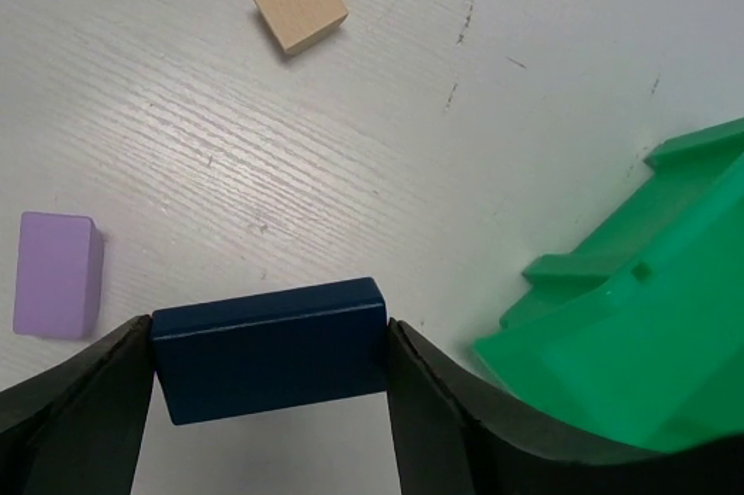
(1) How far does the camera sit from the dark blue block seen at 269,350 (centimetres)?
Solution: The depth is 13.7 centimetres.
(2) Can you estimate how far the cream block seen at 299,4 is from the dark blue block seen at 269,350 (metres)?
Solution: Estimated: 0.181 metres.
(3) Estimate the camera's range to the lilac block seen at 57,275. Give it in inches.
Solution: Approximately 9.3 inches.
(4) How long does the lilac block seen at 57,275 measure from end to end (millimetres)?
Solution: It's 54 millimetres long.
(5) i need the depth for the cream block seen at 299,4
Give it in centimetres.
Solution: The camera is 25.1 centimetres from the cream block seen at 299,4.
